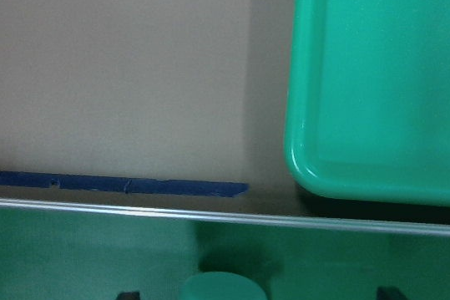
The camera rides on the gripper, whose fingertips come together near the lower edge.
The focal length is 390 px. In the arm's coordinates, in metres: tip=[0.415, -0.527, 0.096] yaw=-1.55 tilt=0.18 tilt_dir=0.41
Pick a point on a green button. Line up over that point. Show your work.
Green button: pixel (219, 297)
Spot straight below the gripper: (255, 279)
Offset right in the image ~ -0.017 m
Offset up in the image ~ -0.007 m
Image right, in the arm's axes = (cos(yaw), sin(yaw)) = (cos(-1.55), sin(-1.55)) = (0.021, -1.000)
Image up, in the arm's axes = (-sin(yaw), cos(yaw)) = (1.000, 0.021)
Move = offset right * image right + offset up * image up = -0.017 * (0.021, -1.000) + (-0.007) * (1.000, 0.021) = (-0.007, 0.017) m
Target = tip + move = (0.415, -0.527) + (-0.007, 0.017) = (0.408, -0.510) m
Length of the move = sqrt((-0.007)**2 + 0.017**2) = 0.018 m
Lined up before moving (within 0.02 m)? 0.018 < 0.02, so yes
